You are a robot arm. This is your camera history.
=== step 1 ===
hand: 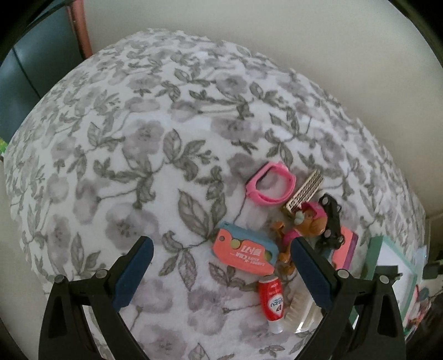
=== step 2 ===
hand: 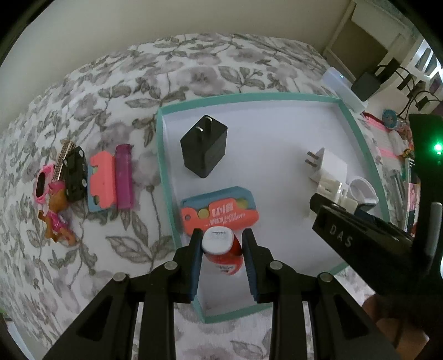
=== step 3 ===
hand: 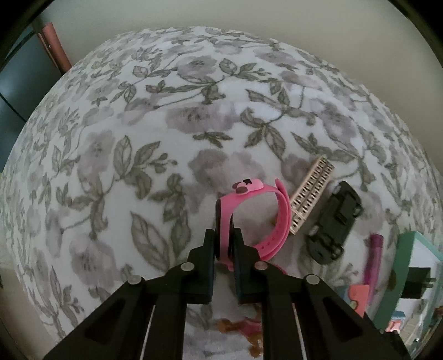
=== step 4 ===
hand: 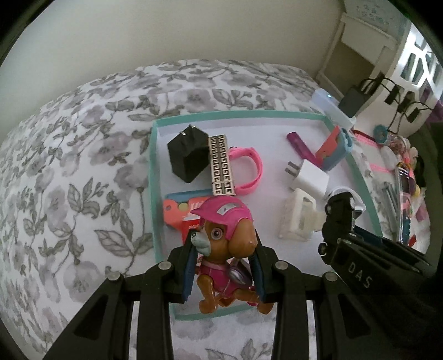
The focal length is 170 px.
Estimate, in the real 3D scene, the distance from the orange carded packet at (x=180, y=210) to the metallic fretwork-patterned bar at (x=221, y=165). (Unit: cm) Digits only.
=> 6.1
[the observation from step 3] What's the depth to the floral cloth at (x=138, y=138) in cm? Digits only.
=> 16.2
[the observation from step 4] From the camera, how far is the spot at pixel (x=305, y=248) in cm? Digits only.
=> 17.7
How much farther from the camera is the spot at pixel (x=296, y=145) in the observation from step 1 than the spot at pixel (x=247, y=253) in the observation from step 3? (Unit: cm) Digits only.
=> 15.1
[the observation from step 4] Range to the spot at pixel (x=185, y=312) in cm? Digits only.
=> 14.1
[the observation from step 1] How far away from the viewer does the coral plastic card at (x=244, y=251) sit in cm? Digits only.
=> 16.3
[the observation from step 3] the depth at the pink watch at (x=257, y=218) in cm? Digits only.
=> 13.8
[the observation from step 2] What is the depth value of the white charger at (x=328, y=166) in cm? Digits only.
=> 17.0
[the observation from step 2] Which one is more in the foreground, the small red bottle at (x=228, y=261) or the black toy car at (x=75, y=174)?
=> small red bottle
